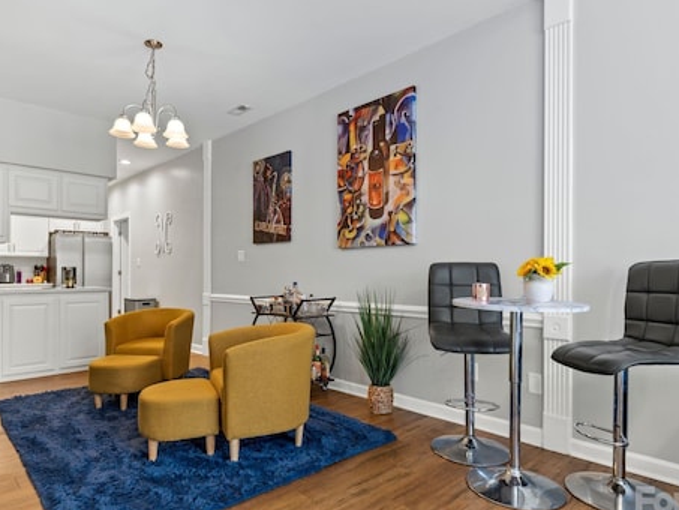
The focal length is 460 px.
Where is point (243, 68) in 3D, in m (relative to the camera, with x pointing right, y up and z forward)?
(-0.80, 1.55, 3.79)

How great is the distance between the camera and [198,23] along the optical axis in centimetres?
309

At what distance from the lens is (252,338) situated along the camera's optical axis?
312 cm

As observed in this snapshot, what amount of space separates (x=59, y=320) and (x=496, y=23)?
479cm

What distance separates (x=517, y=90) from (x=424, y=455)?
234 centimetres

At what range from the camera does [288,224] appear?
4623 mm

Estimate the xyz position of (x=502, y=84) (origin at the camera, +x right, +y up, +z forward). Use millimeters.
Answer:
(1070, 1126, 3133)

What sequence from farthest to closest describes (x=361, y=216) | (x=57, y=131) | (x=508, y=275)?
(x=57, y=131) > (x=361, y=216) > (x=508, y=275)

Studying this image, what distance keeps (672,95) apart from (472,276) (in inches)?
55.1

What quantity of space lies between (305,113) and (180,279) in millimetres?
3051

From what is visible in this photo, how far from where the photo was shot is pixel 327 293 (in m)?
4.28

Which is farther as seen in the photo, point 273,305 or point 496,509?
point 273,305

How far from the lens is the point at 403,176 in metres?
3.61

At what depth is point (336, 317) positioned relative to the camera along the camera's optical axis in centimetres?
419

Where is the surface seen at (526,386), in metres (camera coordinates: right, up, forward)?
(1.17, -0.83, 3.01)

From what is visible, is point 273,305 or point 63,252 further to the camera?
point 63,252

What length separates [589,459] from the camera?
8.83 feet

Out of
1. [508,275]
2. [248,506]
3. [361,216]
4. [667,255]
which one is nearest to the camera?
[248,506]

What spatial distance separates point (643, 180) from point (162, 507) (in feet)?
9.51

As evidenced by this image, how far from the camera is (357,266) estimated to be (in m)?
4.00

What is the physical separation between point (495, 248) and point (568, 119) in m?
0.88

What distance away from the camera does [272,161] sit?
4.81 metres
